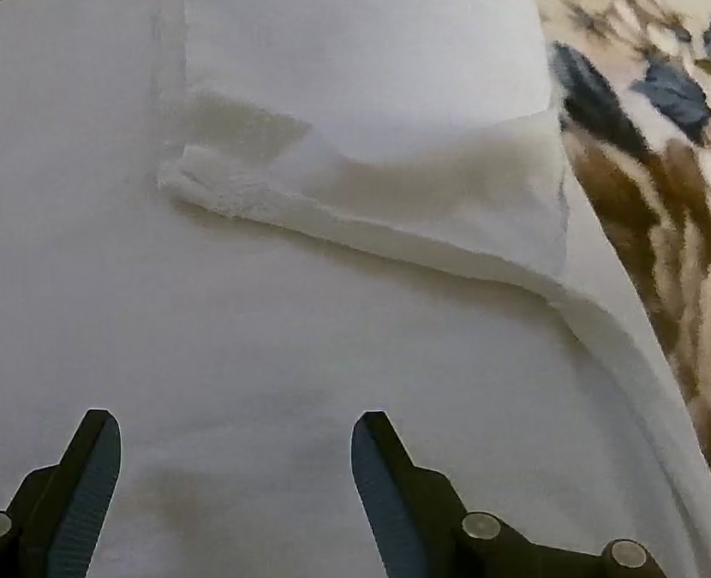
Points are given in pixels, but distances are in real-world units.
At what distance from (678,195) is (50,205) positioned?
237mm

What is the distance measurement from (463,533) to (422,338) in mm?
80

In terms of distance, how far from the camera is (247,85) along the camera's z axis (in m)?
0.163

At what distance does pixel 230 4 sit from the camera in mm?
169

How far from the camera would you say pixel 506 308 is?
16.1 centimetres

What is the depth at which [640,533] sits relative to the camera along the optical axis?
0.154 m

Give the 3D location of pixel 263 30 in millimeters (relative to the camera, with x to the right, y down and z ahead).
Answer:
(-29, -91, 168)

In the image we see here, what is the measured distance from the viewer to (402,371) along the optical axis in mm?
152

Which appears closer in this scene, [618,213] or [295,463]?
[295,463]

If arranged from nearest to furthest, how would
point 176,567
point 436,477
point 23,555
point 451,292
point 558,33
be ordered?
1. point 23,555
2. point 436,477
3. point 176,567
4. point 451,292
5. point 558,33

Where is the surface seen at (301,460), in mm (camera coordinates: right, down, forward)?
(-14, 48, 142)

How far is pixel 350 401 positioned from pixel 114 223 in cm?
8.8

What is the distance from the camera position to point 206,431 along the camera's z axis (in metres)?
0.139

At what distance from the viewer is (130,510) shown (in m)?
0.131

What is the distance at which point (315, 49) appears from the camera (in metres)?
0.170

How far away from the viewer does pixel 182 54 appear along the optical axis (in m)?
0.162

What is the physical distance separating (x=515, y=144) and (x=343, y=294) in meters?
0.077

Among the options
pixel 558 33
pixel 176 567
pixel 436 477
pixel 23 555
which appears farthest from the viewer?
pixel 558 33

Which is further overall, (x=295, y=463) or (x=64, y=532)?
(x=295, y=463)

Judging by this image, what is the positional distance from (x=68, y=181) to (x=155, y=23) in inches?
2.66

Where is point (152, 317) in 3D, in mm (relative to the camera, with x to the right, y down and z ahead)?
(-58, 8, 143)

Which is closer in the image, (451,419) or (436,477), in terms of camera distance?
(436,477)

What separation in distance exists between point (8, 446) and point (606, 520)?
19.4cm
